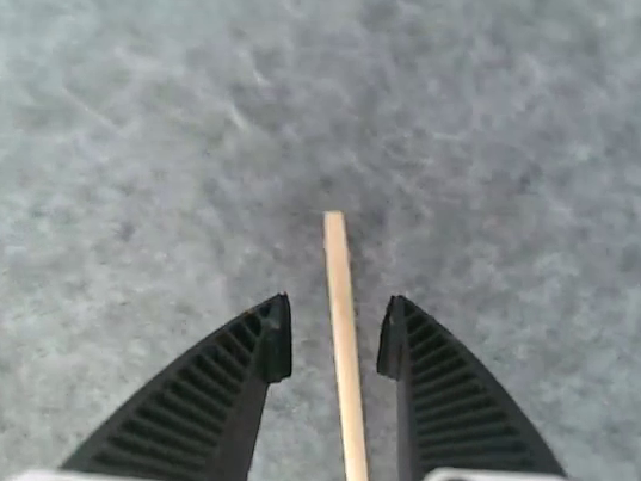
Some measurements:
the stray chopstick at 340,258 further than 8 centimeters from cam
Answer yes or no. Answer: Yes
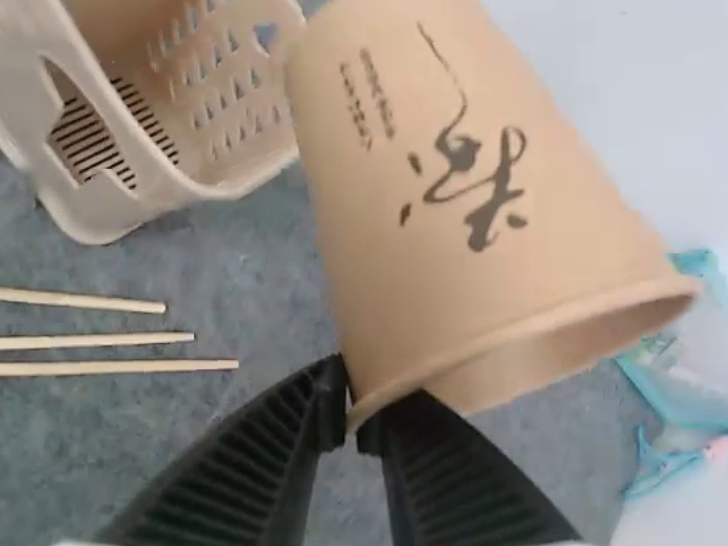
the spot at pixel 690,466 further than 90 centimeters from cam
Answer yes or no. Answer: No
